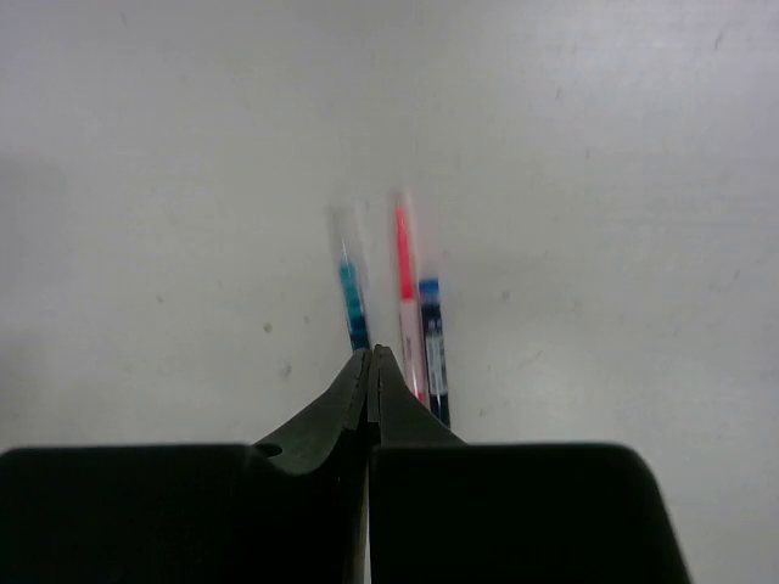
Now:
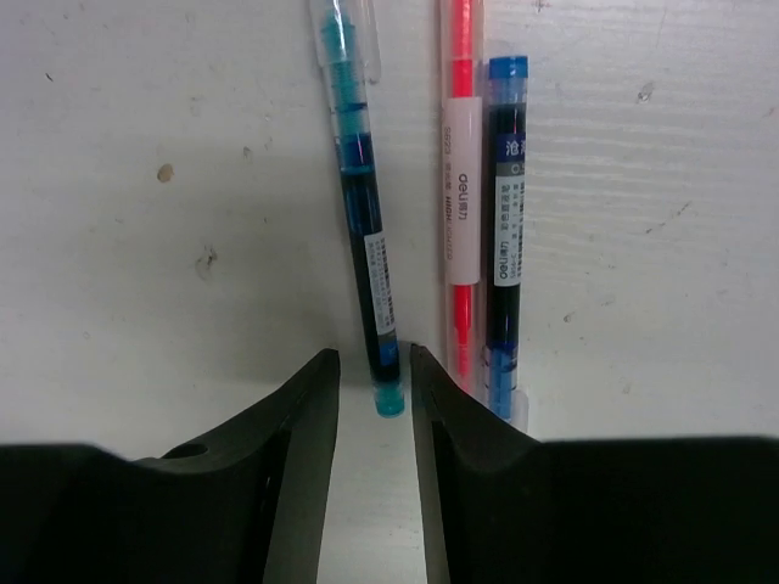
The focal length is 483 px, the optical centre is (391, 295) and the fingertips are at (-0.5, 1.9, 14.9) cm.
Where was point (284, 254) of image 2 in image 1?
[324, 370]
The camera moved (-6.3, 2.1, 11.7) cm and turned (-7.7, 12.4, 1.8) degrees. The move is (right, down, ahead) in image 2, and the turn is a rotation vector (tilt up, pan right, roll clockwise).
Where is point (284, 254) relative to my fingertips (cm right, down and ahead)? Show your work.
Same point in image 1: (324, 370)
Lens distortion: small
Without the rotation = (324, 370) rotated by (7.7, -12.4, -1.8) degrees = (215, 310)
Shift in x = 215 - 284 = -69 px
Pixels from centre = 215 - 391 = -176 px
Depth = (focal length * move right - pixels from centre * move ahead) / shift = (483 * (-6.3) - (-176) * 11.7) / (-69) = (-3042.9 - (-2059.2)) / (-69) = -983.7 / (-69) = 14.3 cm
Right of the camera = (x - centre x) * depth / focal length = (284 - 391) * 14.3 / 483 = -3.2 cm
Down from the camera = (y - centre y) * depth / focal length = (254 - 295) * 14.3 / 483 = -1.2 cm
Offset = (right, down, depth) - fingertips = (-3.2, -1.2, 14.3) - (-0.5, 1.9, 14.9) = (-2.7, -3.1, -0.6) cm
Between the fingers? no
